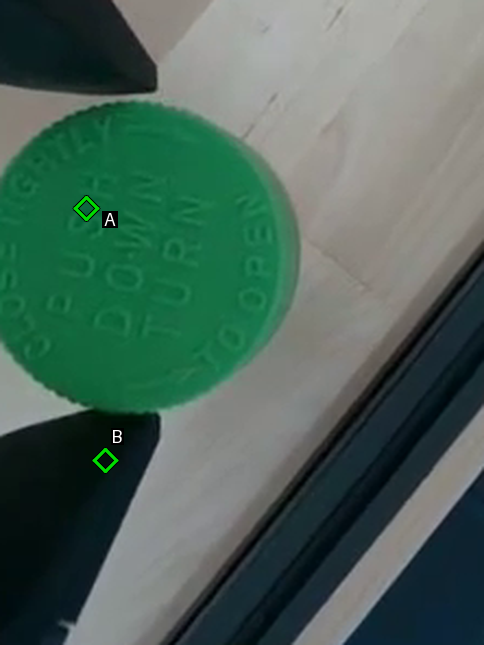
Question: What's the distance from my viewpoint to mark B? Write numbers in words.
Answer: Ninety-five millimetres

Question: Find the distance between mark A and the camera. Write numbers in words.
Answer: Ninety-six millimetres

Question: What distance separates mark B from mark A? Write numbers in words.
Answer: Thirty-three millimetres

